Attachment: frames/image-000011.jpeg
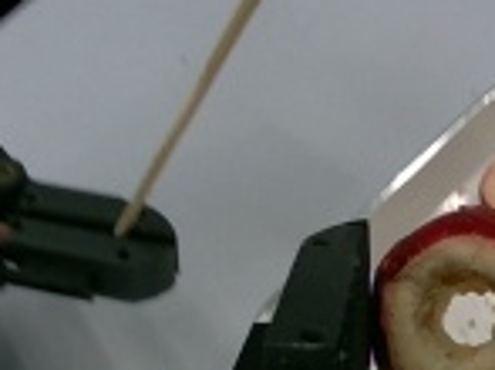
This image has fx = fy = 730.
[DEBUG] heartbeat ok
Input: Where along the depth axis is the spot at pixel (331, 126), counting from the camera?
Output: 11.7 in
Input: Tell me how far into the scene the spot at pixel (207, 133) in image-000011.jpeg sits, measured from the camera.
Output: 13.4 in
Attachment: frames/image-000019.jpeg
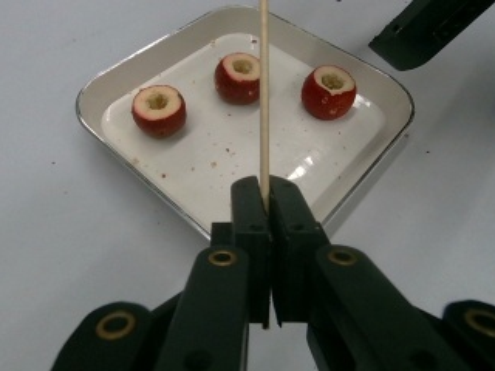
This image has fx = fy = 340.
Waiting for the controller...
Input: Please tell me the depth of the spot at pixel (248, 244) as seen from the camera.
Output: 2.9 in
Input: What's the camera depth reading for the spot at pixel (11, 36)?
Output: 9.1 in
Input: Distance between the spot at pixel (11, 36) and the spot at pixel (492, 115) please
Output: 13.1 in
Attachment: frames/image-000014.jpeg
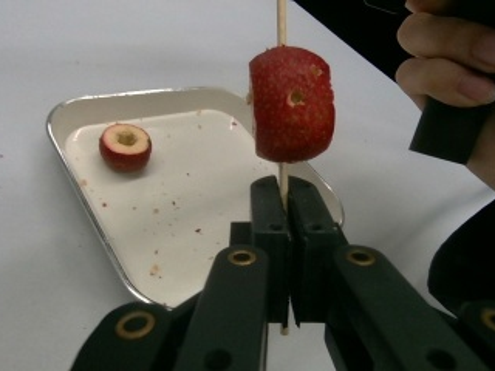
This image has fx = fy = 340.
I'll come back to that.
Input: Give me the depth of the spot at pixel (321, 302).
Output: 3.1 in
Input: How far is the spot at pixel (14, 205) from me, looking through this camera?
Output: 6.5 in
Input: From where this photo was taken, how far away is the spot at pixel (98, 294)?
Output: 6.0 in
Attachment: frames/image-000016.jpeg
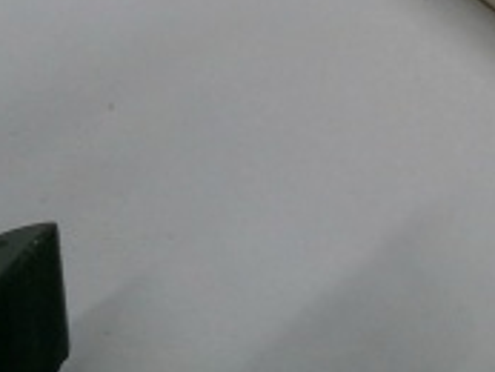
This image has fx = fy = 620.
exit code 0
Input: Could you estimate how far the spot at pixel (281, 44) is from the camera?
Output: 6.2 in
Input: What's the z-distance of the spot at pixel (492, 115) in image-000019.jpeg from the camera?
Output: 8.8 in
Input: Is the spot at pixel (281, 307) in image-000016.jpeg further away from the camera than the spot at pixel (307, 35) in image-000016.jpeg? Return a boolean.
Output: false
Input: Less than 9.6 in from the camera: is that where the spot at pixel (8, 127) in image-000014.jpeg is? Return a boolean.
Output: true
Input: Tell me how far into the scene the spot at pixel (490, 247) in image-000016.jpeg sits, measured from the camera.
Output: 5.3 in
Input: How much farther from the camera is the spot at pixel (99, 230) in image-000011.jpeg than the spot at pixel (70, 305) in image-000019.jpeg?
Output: 2.5 in
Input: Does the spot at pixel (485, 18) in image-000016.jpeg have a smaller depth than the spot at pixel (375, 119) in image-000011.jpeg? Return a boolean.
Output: true
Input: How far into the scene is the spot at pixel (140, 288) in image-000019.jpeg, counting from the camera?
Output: 5.7 in
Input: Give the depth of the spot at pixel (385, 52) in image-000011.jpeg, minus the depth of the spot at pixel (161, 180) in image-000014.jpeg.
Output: 3.9 in
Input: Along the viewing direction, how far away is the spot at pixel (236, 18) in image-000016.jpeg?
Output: 6.4 in
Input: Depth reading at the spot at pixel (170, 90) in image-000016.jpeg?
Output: 5.8 in
